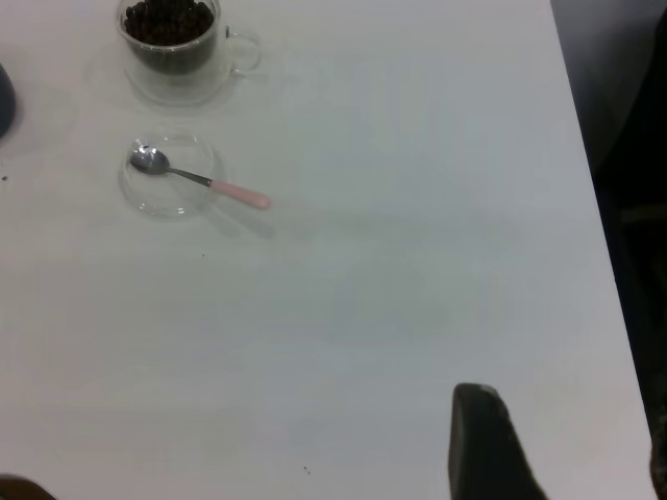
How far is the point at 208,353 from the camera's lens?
1.566ft

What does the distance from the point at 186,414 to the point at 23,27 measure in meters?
0.423

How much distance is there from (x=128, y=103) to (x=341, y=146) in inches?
7.84

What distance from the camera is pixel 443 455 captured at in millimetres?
452

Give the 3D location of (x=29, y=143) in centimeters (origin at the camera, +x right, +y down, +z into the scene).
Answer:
(-26.0, -9.8, 55.8)

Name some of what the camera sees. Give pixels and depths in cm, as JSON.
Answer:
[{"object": "coffee cup", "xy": [172, 47], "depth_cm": 52.6}]

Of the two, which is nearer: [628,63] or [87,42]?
[87,42]

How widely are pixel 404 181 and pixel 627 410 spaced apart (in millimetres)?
253

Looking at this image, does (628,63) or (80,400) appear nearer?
(80,400)

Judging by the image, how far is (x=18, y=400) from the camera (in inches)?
17.82

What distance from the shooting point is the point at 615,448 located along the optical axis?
0.461 metres

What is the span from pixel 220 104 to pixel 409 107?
177 millimetres

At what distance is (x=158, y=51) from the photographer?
529 millimetres

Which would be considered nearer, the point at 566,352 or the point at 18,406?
the point at 18,406

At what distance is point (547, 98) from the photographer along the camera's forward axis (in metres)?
0.618

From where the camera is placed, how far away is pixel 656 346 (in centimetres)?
79.4

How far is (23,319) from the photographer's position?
48.2 cm

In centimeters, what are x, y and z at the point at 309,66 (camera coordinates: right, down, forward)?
(-1.8, -18.5, 62.1)
